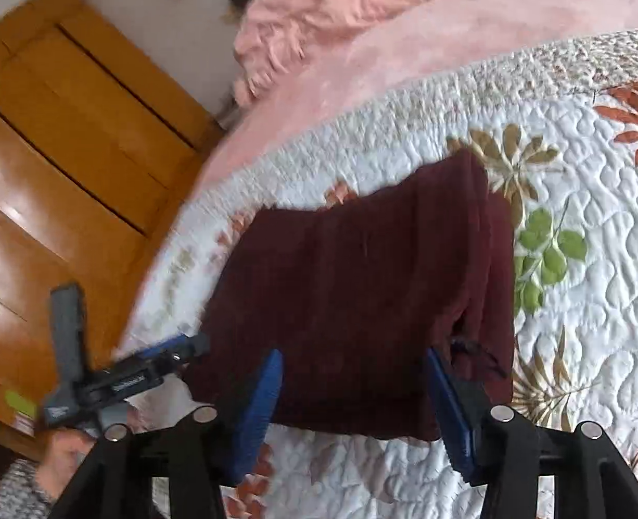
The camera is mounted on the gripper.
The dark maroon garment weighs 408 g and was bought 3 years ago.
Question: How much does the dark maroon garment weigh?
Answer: 408 g

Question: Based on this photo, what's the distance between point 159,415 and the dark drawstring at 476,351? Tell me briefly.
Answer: Best guess: 46.4 centimeters.

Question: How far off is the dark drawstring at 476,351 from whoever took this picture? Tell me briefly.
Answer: About 13.6 centimeters.

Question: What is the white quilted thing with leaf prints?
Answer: It looks like a bedspread or quilt.

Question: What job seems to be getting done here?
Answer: Someone seems to be folding or handling a piece of clothing on a bed using hand-held grippers.

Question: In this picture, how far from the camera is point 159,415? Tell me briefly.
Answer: Roughly 40.6 centimeters from the viewpoint.

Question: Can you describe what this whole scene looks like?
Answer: A folded dark maroon garment lies on a white quilted bedspread printed with leaves, with pink fabric beyond it. Black gripper jaws with blue pads reach in from the bottom edge, and a hand is near another black device at the left. An orange-brown wooden surface with dark grooves fills the upper left.

